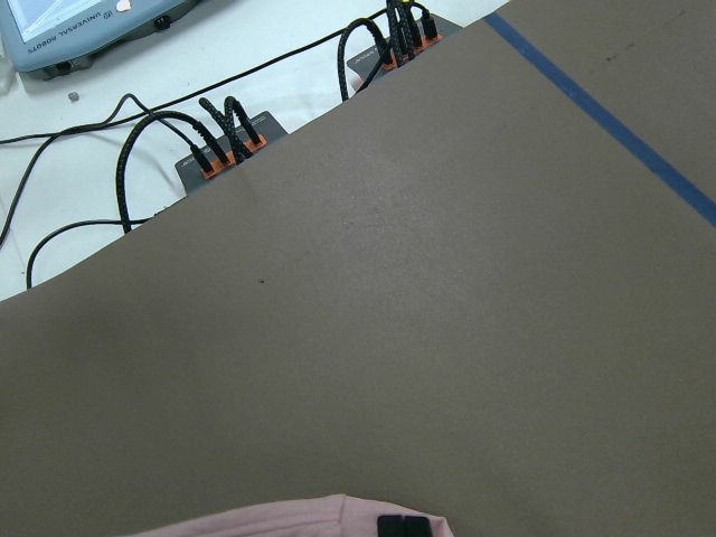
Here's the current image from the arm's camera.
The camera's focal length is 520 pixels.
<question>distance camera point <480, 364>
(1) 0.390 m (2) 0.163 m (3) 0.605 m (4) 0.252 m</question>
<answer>4</answer>
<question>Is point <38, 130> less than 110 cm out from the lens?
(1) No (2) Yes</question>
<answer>2</answer>
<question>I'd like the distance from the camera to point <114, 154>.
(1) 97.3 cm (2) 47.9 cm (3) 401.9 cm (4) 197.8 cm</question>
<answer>2</answer>
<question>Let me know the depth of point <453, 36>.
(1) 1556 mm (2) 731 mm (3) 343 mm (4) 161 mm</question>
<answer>3</answer>
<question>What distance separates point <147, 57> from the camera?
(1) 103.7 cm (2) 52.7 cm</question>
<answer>2</answer>
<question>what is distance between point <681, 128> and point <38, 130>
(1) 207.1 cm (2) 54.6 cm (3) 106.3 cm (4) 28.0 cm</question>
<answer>2</answer>
